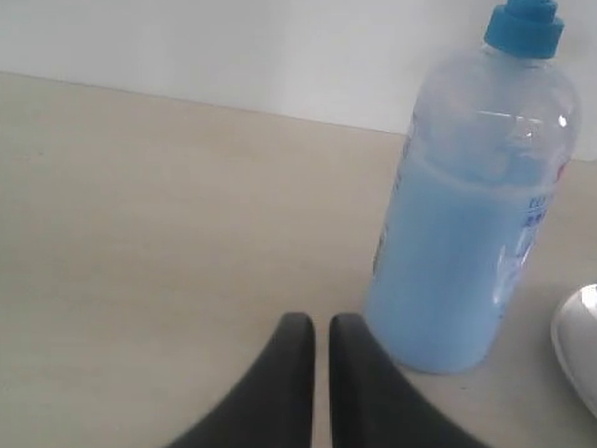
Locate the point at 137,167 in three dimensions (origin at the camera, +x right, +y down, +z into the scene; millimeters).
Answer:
(-139, -49, 538)

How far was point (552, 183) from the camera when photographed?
0.30 meters

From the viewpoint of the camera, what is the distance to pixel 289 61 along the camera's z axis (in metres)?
0.63

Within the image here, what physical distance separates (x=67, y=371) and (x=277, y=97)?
396mm

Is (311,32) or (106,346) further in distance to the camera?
(311,32)

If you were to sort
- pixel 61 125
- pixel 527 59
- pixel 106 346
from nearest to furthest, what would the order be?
1. pixel 527 59
2. pixel 106 346
3. pixel 61 125

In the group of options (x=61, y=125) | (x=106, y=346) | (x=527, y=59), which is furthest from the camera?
(x=61, y=125)

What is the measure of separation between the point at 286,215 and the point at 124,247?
131mm

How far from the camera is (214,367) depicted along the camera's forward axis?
0.36 meters

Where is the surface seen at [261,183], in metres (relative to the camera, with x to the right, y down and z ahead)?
(-0.032, -0.036, 0.543)

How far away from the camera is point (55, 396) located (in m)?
0.33

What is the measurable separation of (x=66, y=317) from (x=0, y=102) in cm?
32.7

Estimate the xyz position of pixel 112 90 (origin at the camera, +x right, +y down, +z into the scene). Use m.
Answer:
(-0.199, -0.143, 0.668)

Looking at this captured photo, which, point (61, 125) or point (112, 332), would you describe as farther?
point (61, 125)

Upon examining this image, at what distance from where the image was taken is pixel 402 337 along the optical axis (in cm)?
36.2

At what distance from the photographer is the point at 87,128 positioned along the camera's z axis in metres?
0.59

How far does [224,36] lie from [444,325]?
40.2 cm

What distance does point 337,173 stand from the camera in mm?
578

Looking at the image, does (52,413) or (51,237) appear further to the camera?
(51,237)

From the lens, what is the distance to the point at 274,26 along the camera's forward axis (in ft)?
2.01

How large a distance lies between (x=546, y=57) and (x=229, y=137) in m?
0.38

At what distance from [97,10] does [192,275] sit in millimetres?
335

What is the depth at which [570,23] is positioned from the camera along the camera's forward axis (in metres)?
0.59
